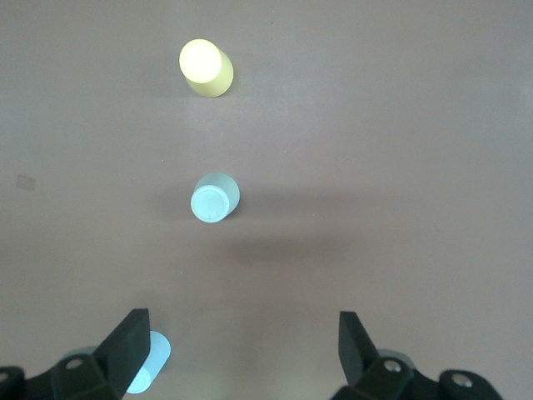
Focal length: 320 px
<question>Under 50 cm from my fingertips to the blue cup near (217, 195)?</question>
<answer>Yes</answer>
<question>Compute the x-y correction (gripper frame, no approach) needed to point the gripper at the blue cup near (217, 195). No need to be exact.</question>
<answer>To center the blue cup near (217, 195) on the tool axis, the gripper moves 6 cm to the left and 3 cm up.</answer>
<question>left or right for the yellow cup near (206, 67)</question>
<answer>The lateral correction needed for the yellow cup near (206, 67) is to the left.</answer>
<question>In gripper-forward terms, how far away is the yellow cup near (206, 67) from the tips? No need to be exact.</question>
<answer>For the fingertips to be even with the yellow cup near (206, 67), the arm must advance 30 cm.</answer>
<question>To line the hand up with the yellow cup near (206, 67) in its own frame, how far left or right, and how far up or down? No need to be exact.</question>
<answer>The alignment correction needed for the yellow cup near (206, 67) in the gripper frame is 7 cm to the left and 21 cm up.</answer>
